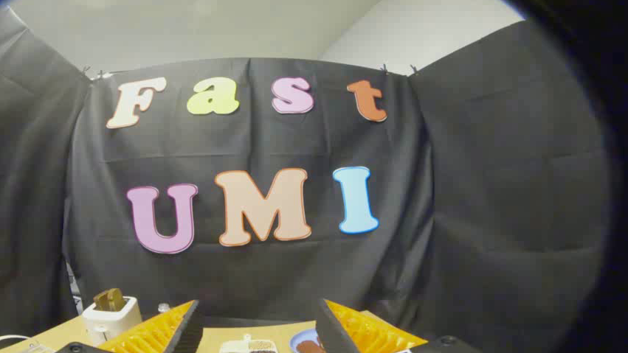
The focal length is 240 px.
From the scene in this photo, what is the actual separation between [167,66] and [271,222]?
1.141 metres

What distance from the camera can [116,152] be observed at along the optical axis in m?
0.833

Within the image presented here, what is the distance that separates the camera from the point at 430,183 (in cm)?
111.1

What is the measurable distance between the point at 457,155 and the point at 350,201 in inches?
23.21

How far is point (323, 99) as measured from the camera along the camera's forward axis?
3.776ft

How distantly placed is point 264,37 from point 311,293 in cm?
284.0

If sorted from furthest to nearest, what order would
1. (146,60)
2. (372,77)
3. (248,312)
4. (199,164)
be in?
(146,60), (372,77), (199,164), (248,312)

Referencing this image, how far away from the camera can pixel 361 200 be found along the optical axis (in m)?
1.011

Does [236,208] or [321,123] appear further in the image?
[321,123]

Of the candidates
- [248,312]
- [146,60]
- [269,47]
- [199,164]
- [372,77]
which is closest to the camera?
[248,312]

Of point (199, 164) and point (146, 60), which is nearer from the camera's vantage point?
point (199, 164)

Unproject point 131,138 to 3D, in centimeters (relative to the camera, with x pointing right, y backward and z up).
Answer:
(-81.1, -87.1, 23.6)

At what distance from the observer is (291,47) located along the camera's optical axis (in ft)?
8.459

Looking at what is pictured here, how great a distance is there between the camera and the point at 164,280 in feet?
2.394

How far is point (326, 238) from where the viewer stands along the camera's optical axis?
925 mm

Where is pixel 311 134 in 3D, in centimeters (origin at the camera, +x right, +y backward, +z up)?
(-0.5, -107.7, 21.7)

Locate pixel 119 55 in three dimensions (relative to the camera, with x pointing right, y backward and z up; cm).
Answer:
(-193.8, -167.0, 167.8)

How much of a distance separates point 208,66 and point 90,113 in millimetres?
715

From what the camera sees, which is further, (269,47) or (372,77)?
(269,47)

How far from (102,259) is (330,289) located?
99.3 cm

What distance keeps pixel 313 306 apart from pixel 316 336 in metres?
0.259

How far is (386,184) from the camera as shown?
1076 millimetres

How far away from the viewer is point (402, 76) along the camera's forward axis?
4.473ft
